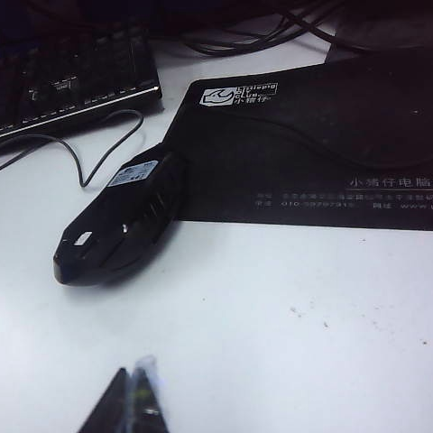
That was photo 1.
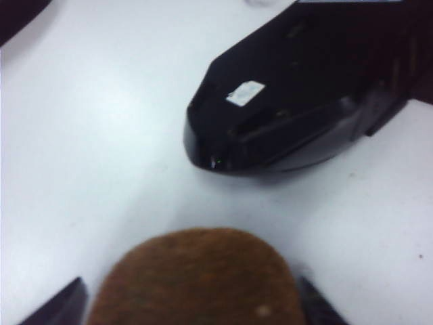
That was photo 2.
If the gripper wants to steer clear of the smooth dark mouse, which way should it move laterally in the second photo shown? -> Left.
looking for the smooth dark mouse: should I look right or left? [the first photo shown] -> Left.
